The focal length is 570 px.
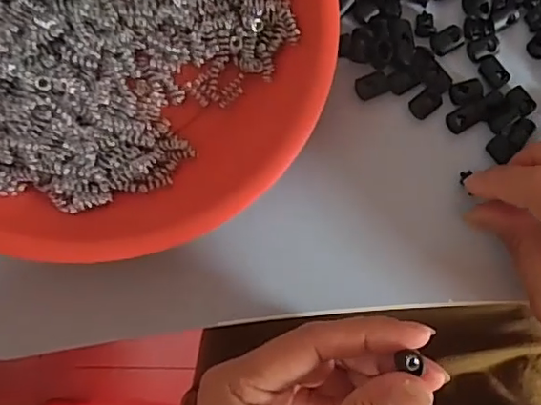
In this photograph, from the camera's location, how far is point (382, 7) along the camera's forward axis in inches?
10.36

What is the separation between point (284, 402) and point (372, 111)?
0.445ft

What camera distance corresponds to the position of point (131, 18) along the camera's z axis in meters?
0.261

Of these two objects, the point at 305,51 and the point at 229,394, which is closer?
the point at 229,394

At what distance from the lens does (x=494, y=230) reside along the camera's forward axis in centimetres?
25.2

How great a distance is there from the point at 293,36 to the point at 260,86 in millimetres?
27

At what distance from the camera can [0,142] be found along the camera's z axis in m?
0.257

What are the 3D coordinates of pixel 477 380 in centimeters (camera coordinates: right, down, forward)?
(15.0, 13.1, 38.9)

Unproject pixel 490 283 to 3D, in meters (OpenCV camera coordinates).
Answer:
(0.108, 0.040, 0.261)

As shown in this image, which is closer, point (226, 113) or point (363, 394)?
point (363, 394)

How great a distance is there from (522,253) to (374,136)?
0.089m

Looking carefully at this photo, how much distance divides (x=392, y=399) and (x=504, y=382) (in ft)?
0.762

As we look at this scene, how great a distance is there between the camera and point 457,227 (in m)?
0.264

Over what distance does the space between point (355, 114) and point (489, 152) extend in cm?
6.9

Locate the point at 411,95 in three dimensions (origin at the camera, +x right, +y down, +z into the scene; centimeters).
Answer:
(6.9, -5.2, 26.8)

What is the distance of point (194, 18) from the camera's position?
10.27 inches

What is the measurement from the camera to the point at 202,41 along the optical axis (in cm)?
26.2

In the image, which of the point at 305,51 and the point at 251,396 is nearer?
the point at 251,396

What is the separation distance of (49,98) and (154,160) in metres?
0.045

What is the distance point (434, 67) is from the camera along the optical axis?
265mm

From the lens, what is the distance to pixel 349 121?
10.52 inches
